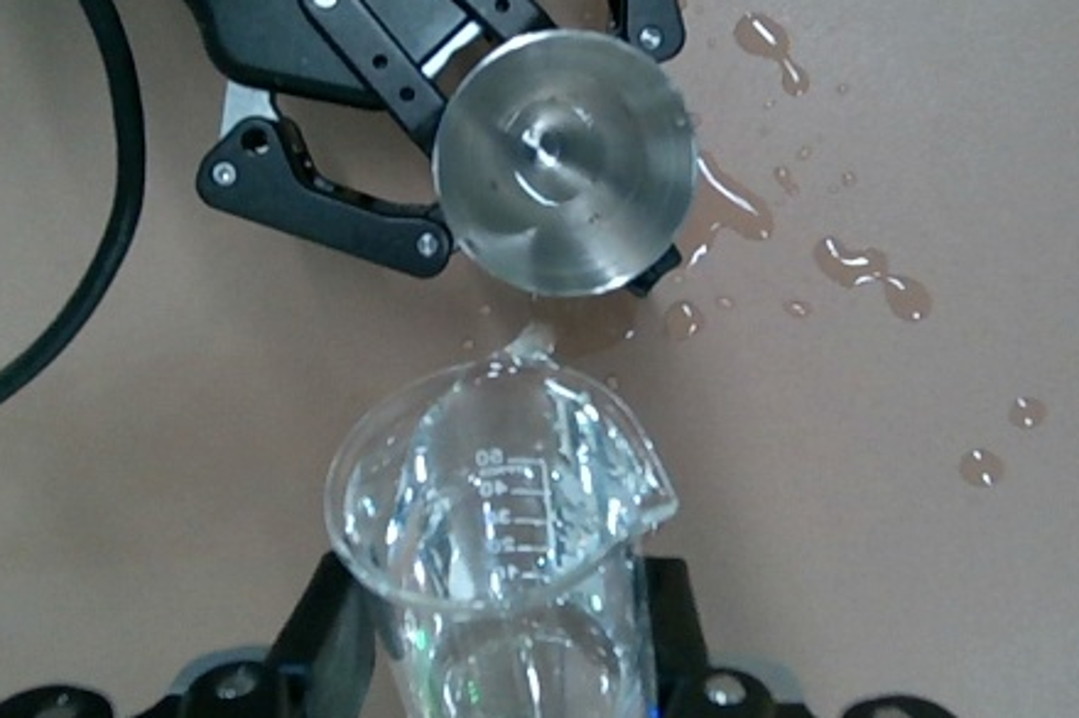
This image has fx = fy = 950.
1. Can I get the width of the silver disc?
approximately 0.037 m
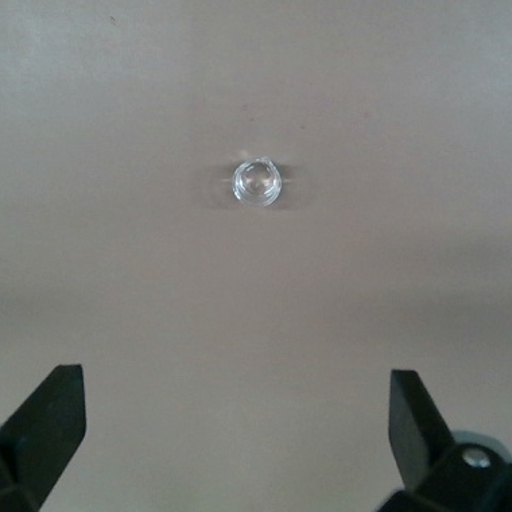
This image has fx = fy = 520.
2. Can I get the width of the cup?
approximately 0.054 m
